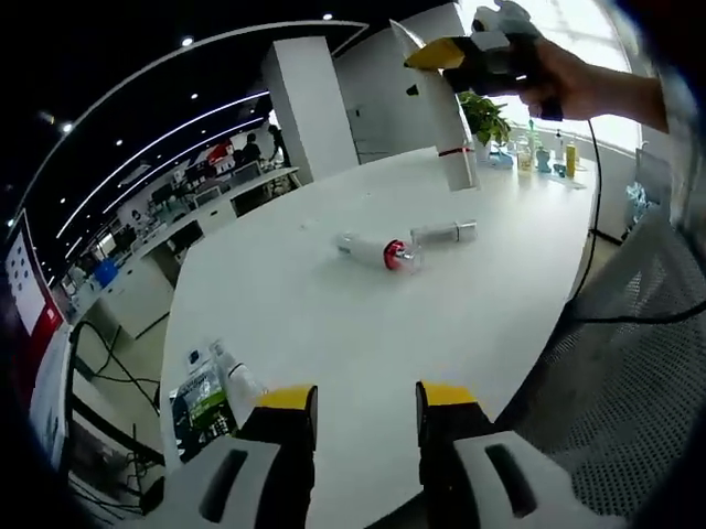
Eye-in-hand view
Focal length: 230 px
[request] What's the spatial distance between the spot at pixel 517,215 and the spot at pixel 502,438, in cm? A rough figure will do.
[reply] 50 cm
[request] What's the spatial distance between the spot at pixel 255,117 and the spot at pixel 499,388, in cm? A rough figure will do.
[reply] 631 cm
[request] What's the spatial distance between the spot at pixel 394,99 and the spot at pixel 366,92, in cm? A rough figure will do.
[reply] 55 cm
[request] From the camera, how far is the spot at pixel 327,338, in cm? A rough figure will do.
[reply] 28 cm
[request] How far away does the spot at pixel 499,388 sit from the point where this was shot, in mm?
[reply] 174 mm
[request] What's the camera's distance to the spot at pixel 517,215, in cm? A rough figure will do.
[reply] 42 cm
